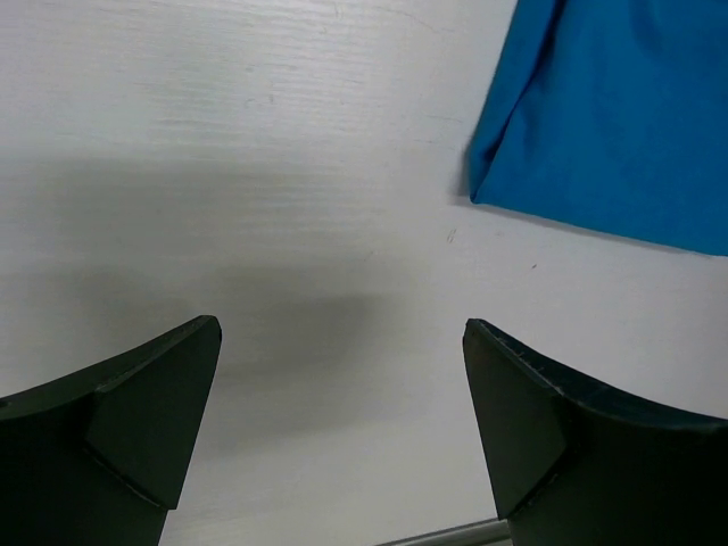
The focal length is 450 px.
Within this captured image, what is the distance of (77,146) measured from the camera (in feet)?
0.471

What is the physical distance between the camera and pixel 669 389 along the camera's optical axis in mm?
303

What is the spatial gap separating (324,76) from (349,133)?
0.072 feet

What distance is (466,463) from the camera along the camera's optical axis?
0.269 meters

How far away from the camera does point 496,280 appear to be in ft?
0.717

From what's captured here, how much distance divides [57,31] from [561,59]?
17.0 cm

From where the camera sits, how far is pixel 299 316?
194mm

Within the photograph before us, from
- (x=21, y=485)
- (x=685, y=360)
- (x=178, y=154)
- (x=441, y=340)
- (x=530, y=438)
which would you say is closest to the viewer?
(x=21, y=485)

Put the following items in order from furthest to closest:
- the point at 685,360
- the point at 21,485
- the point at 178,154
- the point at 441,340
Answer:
1. the point at 685,360
2. the point at 441,340
3. the point at 178,154
4. the point at 21,485

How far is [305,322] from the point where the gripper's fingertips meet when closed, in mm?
49

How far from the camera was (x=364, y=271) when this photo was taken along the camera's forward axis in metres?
0.194

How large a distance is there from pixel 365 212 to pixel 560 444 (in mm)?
123

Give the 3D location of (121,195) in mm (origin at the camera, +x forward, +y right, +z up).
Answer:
(153, -81, 28)

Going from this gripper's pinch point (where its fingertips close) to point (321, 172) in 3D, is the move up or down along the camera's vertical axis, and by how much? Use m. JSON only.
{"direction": "up", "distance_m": 0.057}

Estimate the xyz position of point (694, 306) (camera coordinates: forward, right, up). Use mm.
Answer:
(273, 210, -18)

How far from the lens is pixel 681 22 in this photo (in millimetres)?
176

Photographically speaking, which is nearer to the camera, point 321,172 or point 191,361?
point 191,361

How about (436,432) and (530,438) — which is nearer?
(530,438)

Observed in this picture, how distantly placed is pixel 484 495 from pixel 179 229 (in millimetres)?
250

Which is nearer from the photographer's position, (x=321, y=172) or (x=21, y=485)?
(x=21, y=485)

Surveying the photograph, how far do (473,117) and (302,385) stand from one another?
0.139 metres

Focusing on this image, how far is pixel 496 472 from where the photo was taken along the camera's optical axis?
115 mm

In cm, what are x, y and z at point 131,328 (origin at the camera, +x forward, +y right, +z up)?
(17.3, -8.7, -2.0)

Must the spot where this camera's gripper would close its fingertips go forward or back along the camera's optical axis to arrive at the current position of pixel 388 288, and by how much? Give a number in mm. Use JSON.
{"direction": "forward", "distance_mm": 52}

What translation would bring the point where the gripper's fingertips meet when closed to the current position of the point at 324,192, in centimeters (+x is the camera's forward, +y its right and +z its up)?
(2.6, -0.7, 5.0)

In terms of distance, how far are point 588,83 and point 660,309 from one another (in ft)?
0.529

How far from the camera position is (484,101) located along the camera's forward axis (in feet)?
0.588
